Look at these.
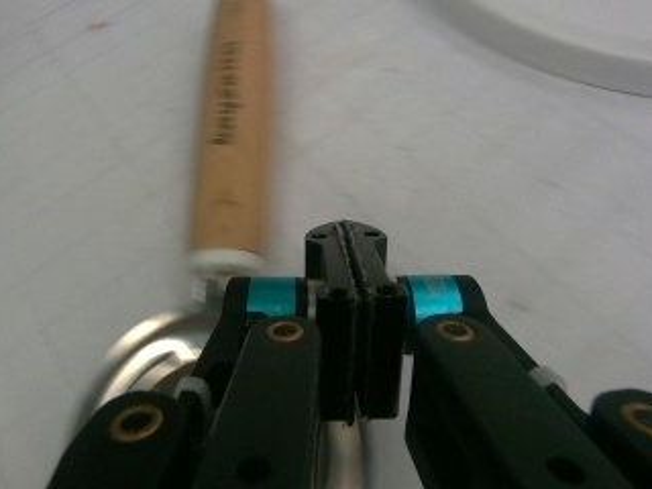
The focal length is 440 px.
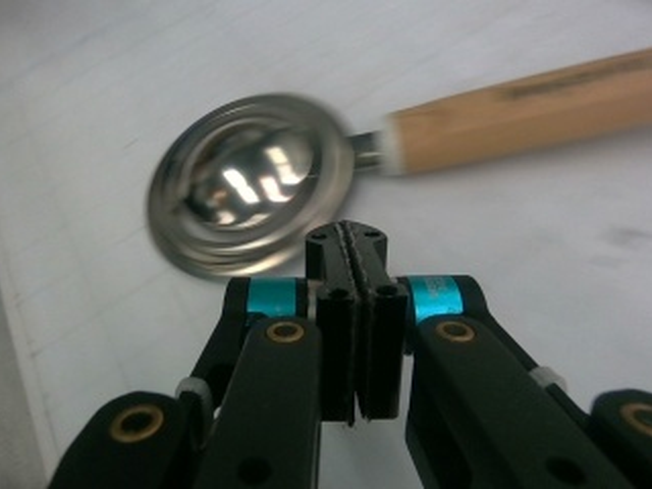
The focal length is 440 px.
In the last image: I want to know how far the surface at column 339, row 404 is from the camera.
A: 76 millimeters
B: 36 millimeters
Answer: A: 76 millimeters
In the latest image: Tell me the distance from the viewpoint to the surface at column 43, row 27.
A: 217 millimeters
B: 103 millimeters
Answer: A: 217 millimeters
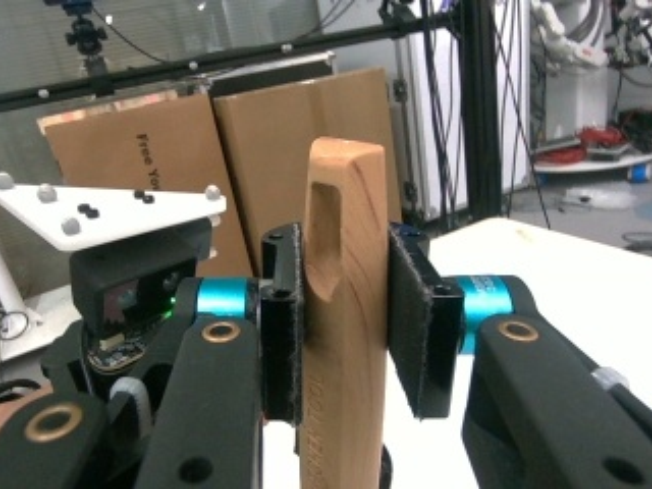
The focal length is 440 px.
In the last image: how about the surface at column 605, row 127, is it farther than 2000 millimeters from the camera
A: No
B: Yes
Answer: B: Yes
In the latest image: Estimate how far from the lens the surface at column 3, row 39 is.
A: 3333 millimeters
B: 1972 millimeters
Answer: B: 1972 millimeters
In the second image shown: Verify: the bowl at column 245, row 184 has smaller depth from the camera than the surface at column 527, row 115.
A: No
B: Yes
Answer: A: No
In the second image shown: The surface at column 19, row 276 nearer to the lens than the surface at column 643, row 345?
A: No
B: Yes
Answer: A: No
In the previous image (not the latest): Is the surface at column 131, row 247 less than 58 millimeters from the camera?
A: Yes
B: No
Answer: B: No
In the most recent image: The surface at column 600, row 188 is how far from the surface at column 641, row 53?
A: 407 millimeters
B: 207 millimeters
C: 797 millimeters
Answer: C: 797 millimeters
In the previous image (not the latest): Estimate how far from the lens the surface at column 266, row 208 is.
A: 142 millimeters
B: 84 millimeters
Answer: A: 142 millimeters
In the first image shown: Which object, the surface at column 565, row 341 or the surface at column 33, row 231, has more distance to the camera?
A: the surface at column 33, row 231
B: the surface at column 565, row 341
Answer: A: the surface at column 33, row 231
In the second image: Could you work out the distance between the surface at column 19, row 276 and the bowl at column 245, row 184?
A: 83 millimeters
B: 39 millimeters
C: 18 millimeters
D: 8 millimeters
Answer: A: 83 millimeters
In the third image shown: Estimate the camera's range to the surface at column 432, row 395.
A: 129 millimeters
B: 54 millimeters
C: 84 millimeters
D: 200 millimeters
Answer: C: 84 millimeters
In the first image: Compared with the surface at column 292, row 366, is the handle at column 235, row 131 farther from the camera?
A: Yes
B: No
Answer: A: Yes
